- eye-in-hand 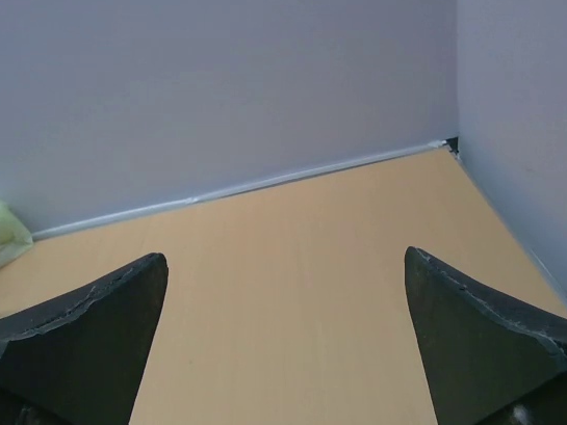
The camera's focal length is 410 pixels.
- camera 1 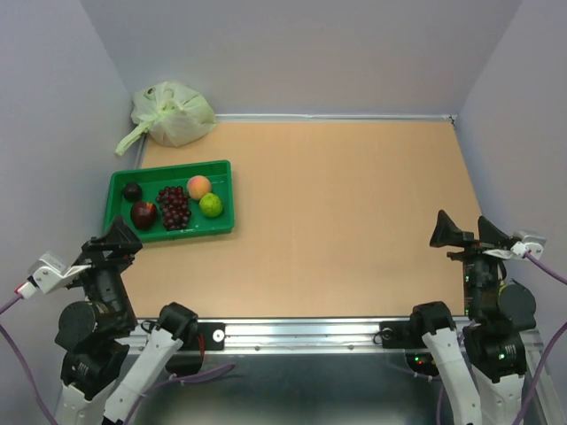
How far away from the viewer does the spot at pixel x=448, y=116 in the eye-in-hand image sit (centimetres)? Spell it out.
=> seventy-five centimetres
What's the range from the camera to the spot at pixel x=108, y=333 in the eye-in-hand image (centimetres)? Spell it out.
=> eleven centimetres
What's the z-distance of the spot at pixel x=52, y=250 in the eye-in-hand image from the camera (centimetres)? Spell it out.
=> eighty-two centimetres
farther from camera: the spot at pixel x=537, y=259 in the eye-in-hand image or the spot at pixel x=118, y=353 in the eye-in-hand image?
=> the spot at pixel x=537, y=259 in the eye-in-hand image
